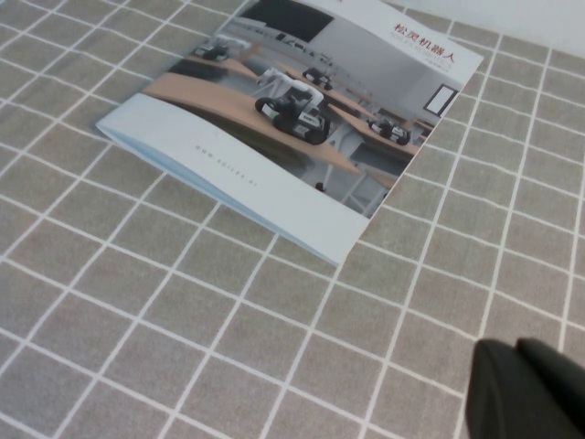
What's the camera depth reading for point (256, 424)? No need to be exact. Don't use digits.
thirty-one centimetres

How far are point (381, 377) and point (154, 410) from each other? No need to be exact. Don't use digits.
thirteen centimetres

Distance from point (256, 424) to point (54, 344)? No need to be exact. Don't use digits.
thirteen centimetres

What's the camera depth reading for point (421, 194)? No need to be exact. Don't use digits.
forty-two centimetres

